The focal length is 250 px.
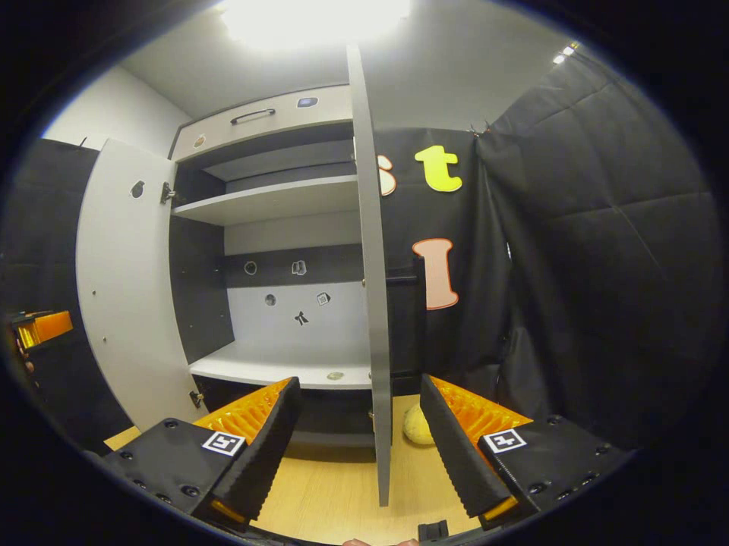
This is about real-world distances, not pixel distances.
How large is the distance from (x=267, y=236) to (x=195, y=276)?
0.831 ft

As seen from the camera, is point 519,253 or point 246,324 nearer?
point 246,324

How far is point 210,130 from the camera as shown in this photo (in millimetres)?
392

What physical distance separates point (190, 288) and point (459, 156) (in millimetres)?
1226

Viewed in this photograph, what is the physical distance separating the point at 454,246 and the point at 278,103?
85.9cm

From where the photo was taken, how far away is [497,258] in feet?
3.13

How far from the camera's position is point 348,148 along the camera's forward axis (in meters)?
0.57

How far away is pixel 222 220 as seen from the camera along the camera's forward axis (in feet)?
1.88

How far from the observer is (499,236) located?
3.131ft

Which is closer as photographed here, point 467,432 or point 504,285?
point 467,432

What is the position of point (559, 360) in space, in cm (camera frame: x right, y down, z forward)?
(72.3, 35.9, 63.1)

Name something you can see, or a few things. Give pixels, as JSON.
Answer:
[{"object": "pale wooden floor", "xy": [336, 500]}]

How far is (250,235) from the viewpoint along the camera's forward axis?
671 millimetres

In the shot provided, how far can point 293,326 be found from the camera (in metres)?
0.69

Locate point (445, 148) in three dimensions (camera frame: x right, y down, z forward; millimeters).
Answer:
(392, -685, 992)

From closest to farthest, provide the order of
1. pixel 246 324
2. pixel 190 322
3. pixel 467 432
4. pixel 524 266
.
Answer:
pixel 467 432
pixel 190 322
pixel 246 324
pixel 524 266

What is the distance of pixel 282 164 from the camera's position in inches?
24.28

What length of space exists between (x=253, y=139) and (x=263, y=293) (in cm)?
48.0
